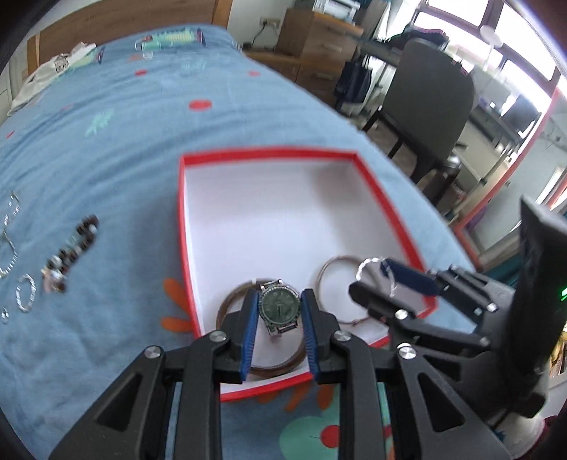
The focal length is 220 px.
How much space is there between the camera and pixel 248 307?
0.331ft

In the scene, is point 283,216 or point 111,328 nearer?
point 111,328

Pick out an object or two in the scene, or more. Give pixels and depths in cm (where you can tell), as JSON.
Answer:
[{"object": "blue bedspread", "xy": [116, 166], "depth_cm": 20.1}, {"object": "dark beaded bracelet", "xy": [72, 247]}, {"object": "dark chair", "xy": [425, 105], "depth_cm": 60.5}, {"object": "red box", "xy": [181, 226], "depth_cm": 14.8}, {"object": "brown bangle", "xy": [228, 302]}, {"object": "small silver ring", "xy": [25, 292]}]

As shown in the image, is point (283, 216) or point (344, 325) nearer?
point (344, 325)

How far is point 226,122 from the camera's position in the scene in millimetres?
288

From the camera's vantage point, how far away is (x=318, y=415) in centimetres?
12.6

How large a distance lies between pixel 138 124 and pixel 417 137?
955 mm

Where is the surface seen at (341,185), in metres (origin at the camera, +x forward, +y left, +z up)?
(0.253, -0.074, 0.064)

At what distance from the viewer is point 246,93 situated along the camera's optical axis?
0.378m

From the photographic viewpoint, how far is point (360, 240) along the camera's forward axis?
0.725 feet

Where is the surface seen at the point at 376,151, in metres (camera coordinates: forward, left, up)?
(0.363, -0.182, 0.164)

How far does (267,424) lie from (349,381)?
0.117 meters

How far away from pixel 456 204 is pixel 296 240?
136.8 centimetres

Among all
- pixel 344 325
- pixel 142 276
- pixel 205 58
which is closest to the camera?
pixel 142 276

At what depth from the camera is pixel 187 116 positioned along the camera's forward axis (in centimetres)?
28.8

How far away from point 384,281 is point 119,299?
24.2 cm

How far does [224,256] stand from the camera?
18.2 centimetres

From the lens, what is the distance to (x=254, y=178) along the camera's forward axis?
0.748 feet
